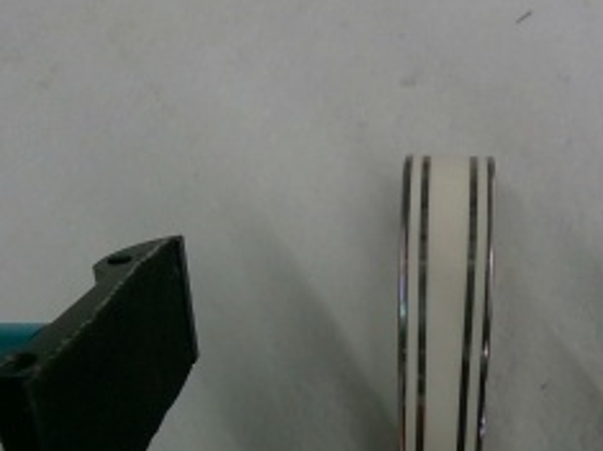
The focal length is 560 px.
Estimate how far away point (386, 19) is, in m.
0.140
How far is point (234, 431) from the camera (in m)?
0.116
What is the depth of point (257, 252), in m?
0.126
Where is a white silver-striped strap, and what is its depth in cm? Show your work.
Pixel: (445, 275)
Opposite edges: (400, 349), (490, 351)
Span in pixels = √((490 − 400)² + (351 − 349)²) = 90 px
Actual span ≈ 1.6 cm
Distance = focal length × actual span / span in pixels = 560 × 1.6 / 90 = 10.0 cm
